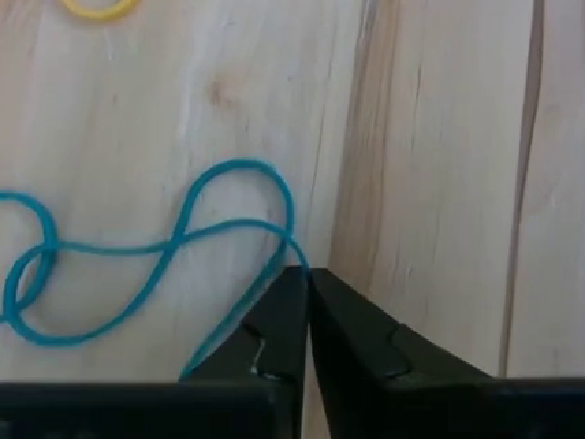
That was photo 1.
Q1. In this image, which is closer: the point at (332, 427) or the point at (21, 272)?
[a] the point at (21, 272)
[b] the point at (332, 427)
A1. b

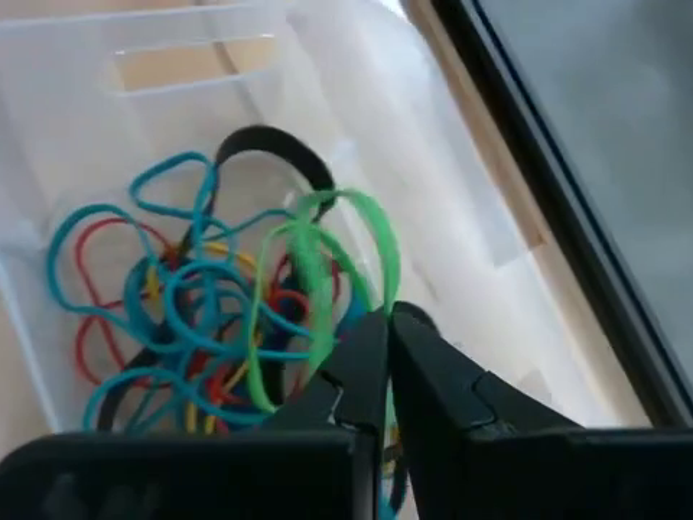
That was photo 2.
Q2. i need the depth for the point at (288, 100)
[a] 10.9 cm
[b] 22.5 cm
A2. b

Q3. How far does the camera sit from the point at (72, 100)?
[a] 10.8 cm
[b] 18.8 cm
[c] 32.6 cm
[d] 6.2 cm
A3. b

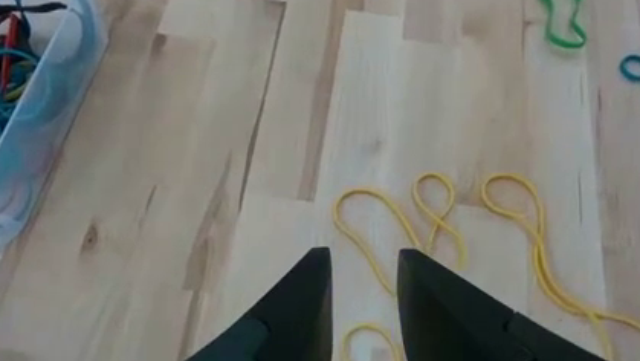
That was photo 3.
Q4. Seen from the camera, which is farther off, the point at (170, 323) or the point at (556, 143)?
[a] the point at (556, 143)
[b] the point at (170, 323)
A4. a

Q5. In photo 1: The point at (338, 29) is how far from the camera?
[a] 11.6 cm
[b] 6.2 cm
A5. a

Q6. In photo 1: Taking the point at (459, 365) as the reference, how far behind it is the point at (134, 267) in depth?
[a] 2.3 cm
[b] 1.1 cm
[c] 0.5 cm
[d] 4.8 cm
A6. d

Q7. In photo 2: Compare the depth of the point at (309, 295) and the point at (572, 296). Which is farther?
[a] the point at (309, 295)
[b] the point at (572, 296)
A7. b

